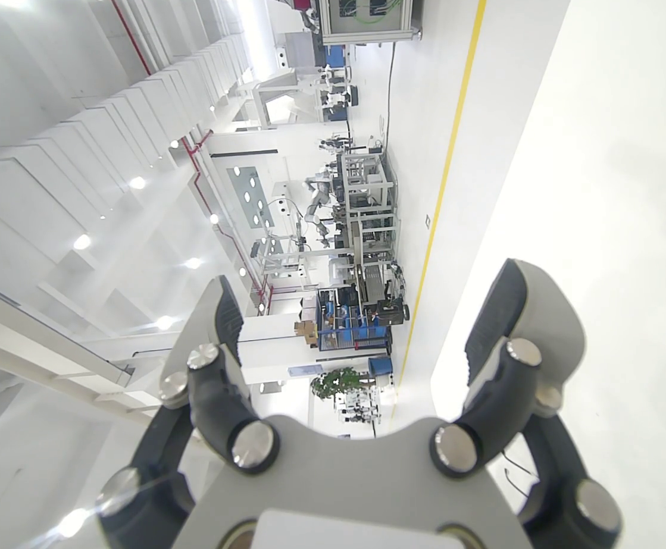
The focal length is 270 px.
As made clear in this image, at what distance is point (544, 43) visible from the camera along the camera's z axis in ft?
3.199

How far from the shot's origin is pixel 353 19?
7.102 ft

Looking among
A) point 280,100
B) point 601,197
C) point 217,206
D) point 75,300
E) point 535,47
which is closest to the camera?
point 601,197

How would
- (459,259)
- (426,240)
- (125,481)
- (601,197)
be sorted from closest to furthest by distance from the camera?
(125,481), (601,197), (459,259), (426,240)

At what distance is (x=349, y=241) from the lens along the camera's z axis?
449.8 cm

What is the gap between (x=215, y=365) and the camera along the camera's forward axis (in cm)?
8.4

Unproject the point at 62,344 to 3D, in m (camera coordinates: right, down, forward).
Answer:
(-3.512, 0.897, 3.905)

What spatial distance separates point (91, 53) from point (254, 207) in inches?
143.72

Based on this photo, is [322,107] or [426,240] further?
[322,107]

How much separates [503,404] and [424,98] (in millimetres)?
2964

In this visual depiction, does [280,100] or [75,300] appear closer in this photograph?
[75,300]

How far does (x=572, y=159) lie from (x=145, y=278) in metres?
5.681

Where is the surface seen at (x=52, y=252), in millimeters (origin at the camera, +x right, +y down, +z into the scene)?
(-3226, -278, 3394)

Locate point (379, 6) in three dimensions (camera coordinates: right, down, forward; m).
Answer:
(0.406, -2.312, 2.108)

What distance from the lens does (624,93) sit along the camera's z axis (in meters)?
0.177

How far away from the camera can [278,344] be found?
19.489 ft

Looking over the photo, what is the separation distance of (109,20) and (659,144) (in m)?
5.757

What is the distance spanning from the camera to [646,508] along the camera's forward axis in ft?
0.654

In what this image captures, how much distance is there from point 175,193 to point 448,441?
18.852ft

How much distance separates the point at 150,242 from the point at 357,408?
5.475m

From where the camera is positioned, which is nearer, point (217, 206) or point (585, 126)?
point (585, 126)

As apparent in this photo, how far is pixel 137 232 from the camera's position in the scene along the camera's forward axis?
4.307 metres

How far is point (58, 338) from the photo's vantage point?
3.843 metres
